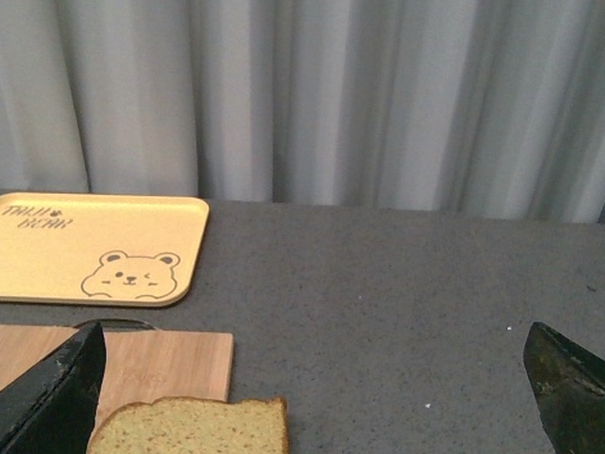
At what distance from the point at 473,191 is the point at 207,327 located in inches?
17.94

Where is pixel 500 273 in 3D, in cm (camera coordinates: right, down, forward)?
(23.1, 5.5, 61.8)

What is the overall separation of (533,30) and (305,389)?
1.676ft

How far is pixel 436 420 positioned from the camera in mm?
431

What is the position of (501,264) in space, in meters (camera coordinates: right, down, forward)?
(0.239, 0.045, 0.635)

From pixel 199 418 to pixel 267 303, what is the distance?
0.599 ft

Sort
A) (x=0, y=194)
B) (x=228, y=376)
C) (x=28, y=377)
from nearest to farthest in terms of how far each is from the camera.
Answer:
(x=28, y=377) → (x=228, y=376) → (x=0, y=194)

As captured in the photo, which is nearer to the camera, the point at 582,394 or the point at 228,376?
the point at 582,394

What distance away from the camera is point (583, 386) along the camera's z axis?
8.7cm

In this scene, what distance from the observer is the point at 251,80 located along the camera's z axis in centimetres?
64.9

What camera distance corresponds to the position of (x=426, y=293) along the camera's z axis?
0.576 metres

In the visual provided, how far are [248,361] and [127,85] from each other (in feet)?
1.280

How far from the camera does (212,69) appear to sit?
65.6 centimetres

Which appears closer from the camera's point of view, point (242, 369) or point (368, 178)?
point (242, 369)

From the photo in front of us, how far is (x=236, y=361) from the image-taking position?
47.0 centimetres

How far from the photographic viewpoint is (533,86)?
0.660 meters

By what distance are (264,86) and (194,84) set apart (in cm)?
9.7

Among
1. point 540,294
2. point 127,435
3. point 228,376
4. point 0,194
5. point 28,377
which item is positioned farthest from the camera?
point 0,194

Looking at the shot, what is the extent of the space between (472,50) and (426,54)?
0.180ft

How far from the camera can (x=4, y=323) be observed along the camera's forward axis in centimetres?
49.1

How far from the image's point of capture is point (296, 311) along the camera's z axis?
53.6cm

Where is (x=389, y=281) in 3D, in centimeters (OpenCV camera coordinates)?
(9.7, 6.2, 59.1)
